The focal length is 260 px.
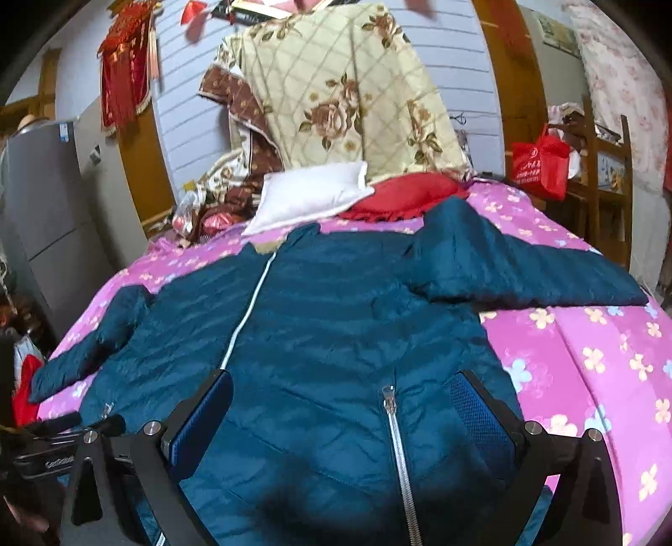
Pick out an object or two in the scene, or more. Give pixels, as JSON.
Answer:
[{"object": "pink floral bedspread", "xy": [588, 358]}]

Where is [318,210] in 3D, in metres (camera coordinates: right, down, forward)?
(-0.058, -0.265, 0.758)

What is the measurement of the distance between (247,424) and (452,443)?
0.17 meters

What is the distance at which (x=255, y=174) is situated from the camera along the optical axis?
3.181ft

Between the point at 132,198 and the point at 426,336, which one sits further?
the point at 132,198

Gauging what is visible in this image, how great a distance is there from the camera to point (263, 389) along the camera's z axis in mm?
227

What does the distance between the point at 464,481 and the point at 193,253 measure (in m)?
0.95

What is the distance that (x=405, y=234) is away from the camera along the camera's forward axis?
1.405 feet

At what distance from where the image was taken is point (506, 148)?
95.8cm

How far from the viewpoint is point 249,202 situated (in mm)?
941

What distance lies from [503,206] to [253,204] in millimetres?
878

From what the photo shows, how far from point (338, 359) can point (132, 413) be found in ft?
0.88

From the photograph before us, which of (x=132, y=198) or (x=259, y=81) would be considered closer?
(x=259, y=81)

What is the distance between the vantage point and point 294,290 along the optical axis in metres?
0.38

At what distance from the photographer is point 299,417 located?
19.3 cm

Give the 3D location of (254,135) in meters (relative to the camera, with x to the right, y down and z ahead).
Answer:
(-0.348, -0.675, 0.882)

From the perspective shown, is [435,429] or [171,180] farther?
[171,180]

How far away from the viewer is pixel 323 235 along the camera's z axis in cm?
49.0
